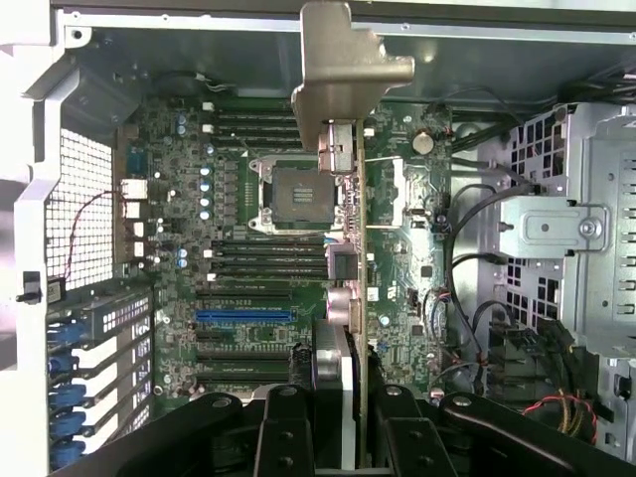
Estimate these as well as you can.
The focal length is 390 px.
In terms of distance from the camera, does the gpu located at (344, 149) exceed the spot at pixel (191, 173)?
no
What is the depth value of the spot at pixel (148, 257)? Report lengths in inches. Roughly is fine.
The depth is 15 inches.
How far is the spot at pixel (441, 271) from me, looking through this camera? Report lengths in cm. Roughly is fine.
About 38 centimetres from the camera.
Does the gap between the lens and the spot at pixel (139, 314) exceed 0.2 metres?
yes
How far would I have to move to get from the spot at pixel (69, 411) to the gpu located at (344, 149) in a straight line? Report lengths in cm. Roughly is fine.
Straight line: 27 centimetres.
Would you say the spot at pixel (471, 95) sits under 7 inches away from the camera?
no
